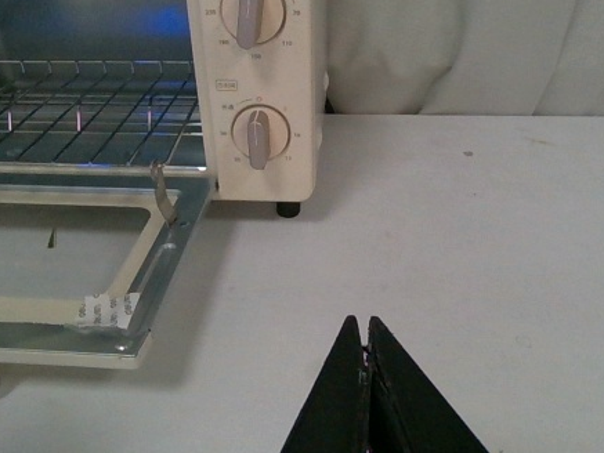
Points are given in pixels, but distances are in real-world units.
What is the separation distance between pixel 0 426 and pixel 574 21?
540 mm

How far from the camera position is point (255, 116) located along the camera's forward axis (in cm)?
32.9

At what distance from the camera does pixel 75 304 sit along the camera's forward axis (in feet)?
0.872

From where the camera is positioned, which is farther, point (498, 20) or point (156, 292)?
point (498, 20)

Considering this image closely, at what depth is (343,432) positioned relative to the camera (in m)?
0.071

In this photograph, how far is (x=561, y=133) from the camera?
1.716ft

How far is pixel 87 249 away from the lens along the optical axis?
0.379 m

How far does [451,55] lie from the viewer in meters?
0.527

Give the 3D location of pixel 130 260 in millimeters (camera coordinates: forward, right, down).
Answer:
(297, -92, 18)

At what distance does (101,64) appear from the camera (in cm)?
52.3

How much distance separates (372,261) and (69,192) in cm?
21.2

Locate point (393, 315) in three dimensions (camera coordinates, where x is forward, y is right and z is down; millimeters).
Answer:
(326, 54, 52)

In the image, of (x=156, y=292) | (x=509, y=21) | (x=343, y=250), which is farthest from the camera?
(x=509, y=21)

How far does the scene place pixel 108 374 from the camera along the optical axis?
0.291 m

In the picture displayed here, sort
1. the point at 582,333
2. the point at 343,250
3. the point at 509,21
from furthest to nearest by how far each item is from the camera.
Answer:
1. the point at 509,21
2. the point at 343,250
3. the point at 582,333

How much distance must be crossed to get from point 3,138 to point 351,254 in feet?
0.965

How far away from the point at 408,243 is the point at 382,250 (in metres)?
0.021

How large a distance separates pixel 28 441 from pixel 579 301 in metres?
0.310

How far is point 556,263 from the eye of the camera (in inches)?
14.37

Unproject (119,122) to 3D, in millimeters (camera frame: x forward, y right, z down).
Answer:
(446, -149, -85)

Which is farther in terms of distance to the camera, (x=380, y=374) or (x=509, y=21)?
(x=509, y=21)

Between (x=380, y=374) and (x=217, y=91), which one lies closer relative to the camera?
(x=380, y=374)

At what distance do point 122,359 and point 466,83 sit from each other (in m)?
0.439
